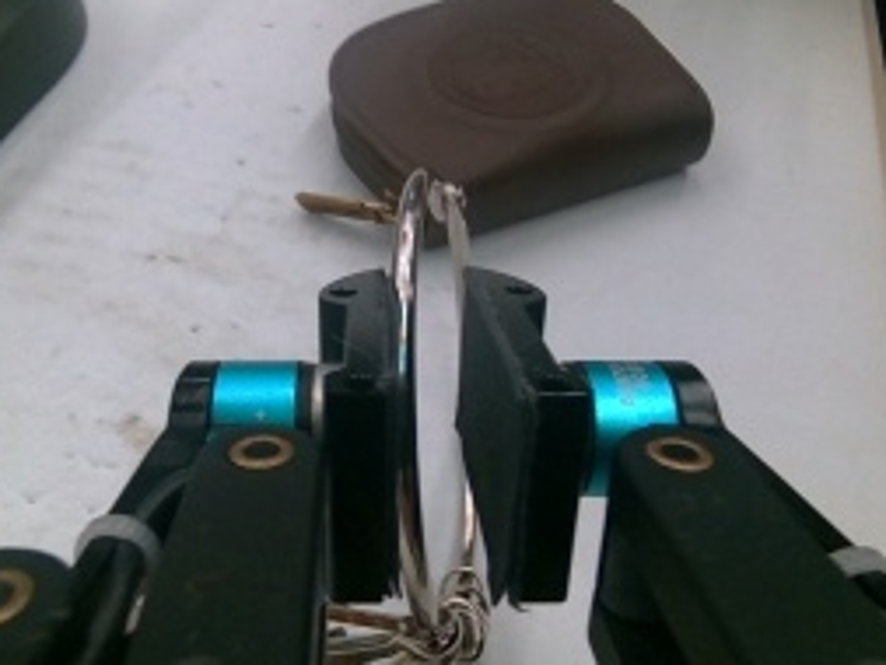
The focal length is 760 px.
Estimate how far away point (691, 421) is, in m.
0.081
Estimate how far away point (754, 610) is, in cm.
5.3
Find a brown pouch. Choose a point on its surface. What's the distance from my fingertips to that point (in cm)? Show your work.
Where the fingertips would meet: at (422, 379), depth ≈ 11.4 cm
Brown pouch: at (509, 89), depth ≈ 22.6 cm
Forward = object depth - fingertip depth = 22.6 - 11.4 = 11.2 cm
Right of the fingertips ≈ 3.6 cm
Down from the fingertips ≈ -7.9 cm
Total distance = √(forward² + right² + down²) = √(11.2² + 3.6² + (-7.9)²) = 14.2 cm
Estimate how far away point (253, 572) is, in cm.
5.7
